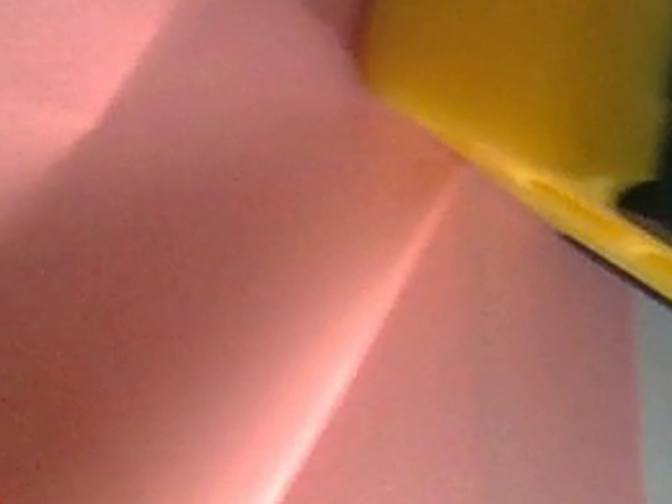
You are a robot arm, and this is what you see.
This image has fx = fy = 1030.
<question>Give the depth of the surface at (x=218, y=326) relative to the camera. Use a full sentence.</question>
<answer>The range from the camera to the surface at (x=218, y=326) is 10.6 cm.</answer>
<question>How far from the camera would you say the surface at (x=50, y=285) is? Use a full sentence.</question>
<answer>Relative to the camera, the surface at (x=50, y=285) sits at a depth of 9.5 cm.</answer>
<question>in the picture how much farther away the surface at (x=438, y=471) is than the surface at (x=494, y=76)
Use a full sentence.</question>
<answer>In this image, the surface at (x=438, y=471) is behind the surface at (x=494, y=76) by roughly 3.1 cm.</answer>
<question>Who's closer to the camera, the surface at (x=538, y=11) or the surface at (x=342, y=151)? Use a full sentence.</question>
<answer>In this photo, of the surface at (x=538, y=11) and the surface at (x=342, y=151), the one closer to the camera is the surface at (x=538, y=11).</answer>
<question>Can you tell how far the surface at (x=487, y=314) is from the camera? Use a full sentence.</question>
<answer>The z-distance from the camera to the surface at (x=487, y=314) is 12.8 cm.</answer>
